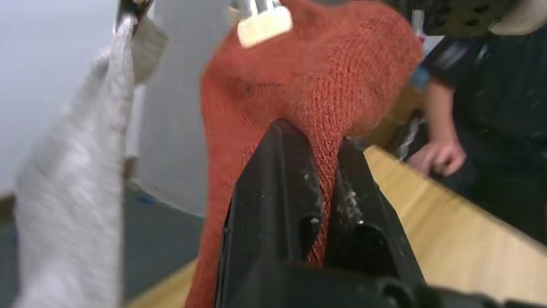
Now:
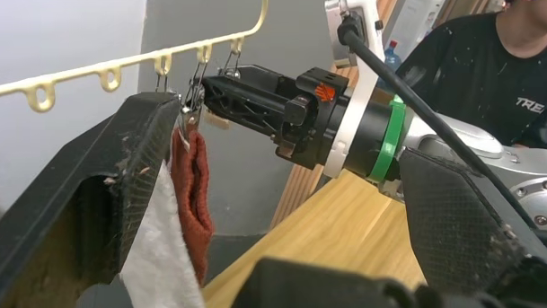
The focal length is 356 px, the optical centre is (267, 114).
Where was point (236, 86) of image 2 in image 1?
moved
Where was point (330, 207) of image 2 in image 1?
hidden
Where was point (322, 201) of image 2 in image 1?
hidden
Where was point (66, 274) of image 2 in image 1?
on the gripper
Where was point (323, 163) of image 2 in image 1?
moved
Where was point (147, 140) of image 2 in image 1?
on the gripper
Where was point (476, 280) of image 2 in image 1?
on the gripper
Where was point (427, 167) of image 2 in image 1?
on the gripper
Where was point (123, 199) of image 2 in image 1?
on the gripper
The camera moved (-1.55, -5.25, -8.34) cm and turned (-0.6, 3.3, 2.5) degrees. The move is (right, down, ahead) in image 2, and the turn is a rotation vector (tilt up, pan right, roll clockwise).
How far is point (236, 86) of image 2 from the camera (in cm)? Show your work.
Same point in image 1: it moved, so can't triangulate
Depth by eye ≈ 21.6 cm
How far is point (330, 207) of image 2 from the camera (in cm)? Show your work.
Same point in image 1: hidden, so can't triangulate
Depth by eye ≈ 57.3 cm
